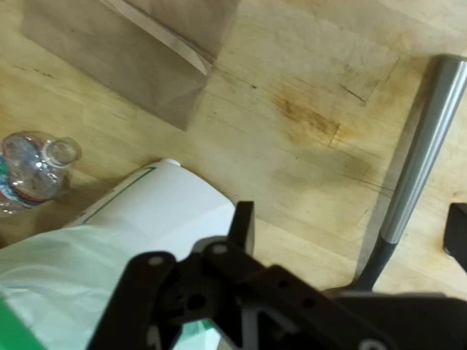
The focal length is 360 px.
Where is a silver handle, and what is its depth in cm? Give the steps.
Location: (420, 160)
Endpoints: (392, 243), (459, 56)
Span in pixels = √((459 − 392)² + (243 − 56)²) = 199 px
True span ≈ 16.0 cm
Depth = focal length × true span ÷ span in pixels = 360 × 16.0 ÷ 199 = 28.9 cm
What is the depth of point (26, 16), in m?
0.316
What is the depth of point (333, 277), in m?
0.407
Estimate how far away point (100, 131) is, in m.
0.368
